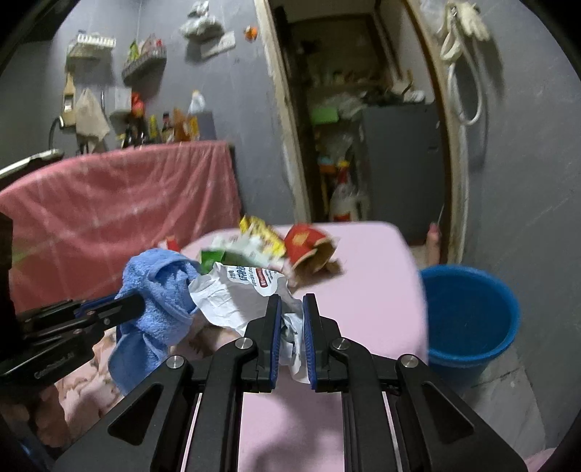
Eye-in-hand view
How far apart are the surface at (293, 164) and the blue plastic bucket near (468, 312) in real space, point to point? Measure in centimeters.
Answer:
Around 78.5 centimeters.
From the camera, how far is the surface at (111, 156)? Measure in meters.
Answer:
Around 0.317 meters.
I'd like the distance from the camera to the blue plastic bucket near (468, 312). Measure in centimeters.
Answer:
Around 37.8 centimeters.
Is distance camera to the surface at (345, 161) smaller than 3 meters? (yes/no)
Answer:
Yes.
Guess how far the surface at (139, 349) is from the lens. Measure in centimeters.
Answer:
Around 13.6 centimeters.
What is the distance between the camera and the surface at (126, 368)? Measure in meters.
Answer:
Around 0.118 meters.
